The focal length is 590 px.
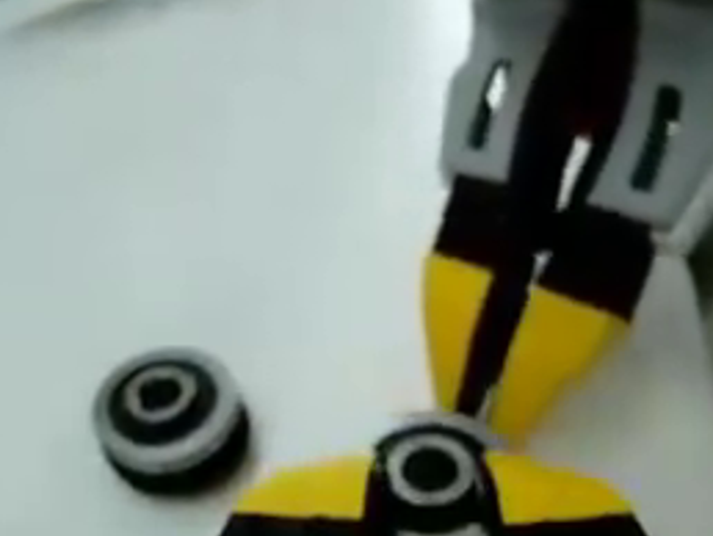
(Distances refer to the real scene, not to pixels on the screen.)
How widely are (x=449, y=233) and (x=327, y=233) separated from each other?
0.320 ft

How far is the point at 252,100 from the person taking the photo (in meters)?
0.37

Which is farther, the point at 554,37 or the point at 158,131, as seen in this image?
the point at 158,131

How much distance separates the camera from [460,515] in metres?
0.12

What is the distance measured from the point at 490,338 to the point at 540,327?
19 mm

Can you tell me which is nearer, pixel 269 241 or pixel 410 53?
pixel 269 241

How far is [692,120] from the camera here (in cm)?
11.6

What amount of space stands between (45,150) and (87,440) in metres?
0.24

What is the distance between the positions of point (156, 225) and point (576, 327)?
193 millimetres

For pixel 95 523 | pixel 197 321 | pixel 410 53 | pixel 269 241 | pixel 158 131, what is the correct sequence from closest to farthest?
pixel 95 523 → pixel 197 321 → pixel 269 241 → pixel 158 131 → pixel 410 53

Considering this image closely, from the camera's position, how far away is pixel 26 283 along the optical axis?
0.23 m

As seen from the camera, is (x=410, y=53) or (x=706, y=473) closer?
(x=706, y=473)

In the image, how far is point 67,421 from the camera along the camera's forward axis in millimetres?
168

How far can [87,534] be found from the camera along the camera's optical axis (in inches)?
5.35

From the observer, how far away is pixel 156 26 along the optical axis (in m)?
0.58

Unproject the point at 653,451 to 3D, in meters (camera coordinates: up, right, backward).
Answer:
(-0.055, 0.082, -0.147)

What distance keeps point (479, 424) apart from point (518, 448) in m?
0.02

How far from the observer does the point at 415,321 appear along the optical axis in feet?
0.65

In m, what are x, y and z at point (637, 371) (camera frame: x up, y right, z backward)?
(-0.036, 0.088, -0.171)

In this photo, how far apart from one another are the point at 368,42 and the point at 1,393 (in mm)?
402

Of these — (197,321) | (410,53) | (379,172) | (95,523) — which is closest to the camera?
(95,523)

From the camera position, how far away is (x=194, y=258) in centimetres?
23.5

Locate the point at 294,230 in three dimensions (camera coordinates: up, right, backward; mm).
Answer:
(15, -26, -247)
